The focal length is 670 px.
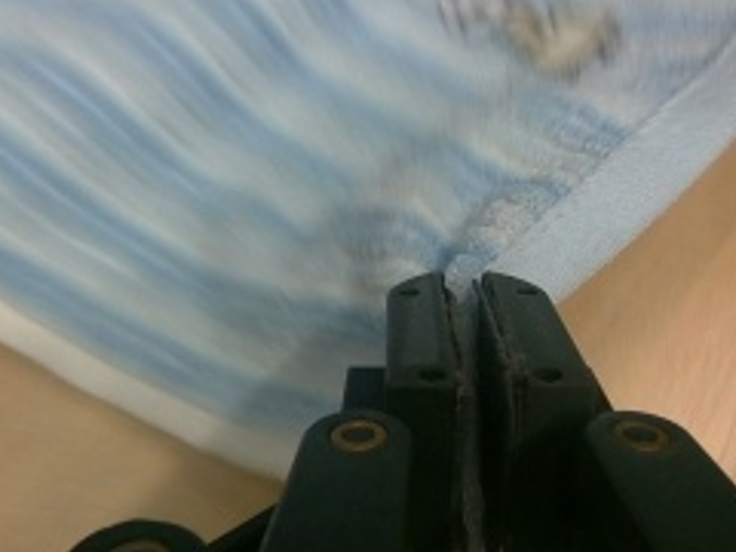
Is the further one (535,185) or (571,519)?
(535,185)

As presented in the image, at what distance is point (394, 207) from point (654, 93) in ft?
0.24

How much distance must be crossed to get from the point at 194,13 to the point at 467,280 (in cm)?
9.9

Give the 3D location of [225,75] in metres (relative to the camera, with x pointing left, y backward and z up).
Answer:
(0.035, -0.171, 0.050)

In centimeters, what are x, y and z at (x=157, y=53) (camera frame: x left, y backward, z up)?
(5.2, -17.1, 5.5)

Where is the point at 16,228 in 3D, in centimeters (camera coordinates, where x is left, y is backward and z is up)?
(7.9, -15.4, 1.1)

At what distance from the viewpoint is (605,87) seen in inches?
6.63

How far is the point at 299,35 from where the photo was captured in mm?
174

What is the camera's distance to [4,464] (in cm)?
14.1

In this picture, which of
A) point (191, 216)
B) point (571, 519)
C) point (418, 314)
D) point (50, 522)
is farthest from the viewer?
point (191, 216)

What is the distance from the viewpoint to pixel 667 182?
0.16 metres

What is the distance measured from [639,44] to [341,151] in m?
0.08

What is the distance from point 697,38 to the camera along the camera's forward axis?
0.17 metres

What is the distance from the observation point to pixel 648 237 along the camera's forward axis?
0.524ft

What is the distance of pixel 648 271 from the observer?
0.514 feet

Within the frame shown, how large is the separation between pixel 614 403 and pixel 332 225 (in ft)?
0.25

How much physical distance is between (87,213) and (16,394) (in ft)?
0.14

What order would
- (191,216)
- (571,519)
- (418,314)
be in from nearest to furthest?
(571,519), (418,314), (191,216)

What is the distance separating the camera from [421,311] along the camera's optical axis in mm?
103

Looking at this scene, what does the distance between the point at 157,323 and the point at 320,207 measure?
1.82 inches

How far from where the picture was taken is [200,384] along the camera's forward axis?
0.14 m

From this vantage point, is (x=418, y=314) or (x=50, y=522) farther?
(x=50, y=522)

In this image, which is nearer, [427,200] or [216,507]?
[216,507]
